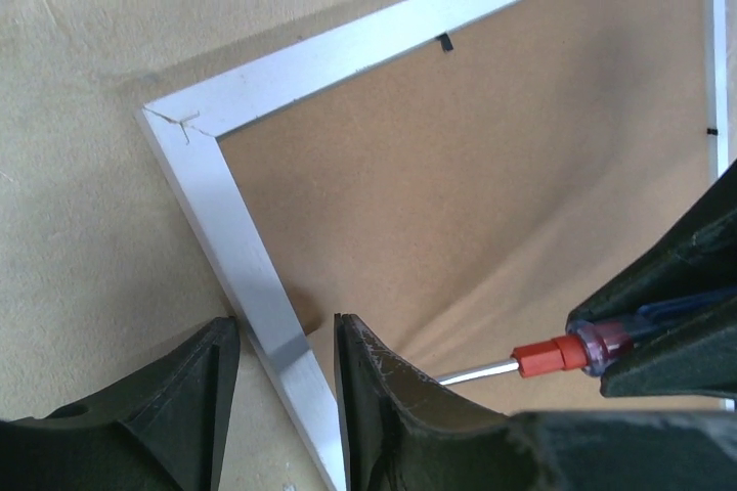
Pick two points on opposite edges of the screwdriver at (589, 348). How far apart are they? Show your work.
True size ~ 2.0 cm
Edges: (583, 320), (596, 377)
Apparent size = sqrt((596 - 583)**2 + (377 - 320)**2) = 58 px
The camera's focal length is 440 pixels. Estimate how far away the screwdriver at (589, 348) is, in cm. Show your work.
Distance from the camera = focal length * true size / apparent size = 440 * 2.0 / 58 = 15.2 cm
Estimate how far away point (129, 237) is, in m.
0.132
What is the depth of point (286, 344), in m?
0.150
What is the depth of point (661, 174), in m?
0.271
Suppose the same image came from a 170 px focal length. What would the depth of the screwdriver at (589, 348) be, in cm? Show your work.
Distance from the camera = focal length * true size / apparent size = 170 * 2.0 / 58 = 5.9 cm
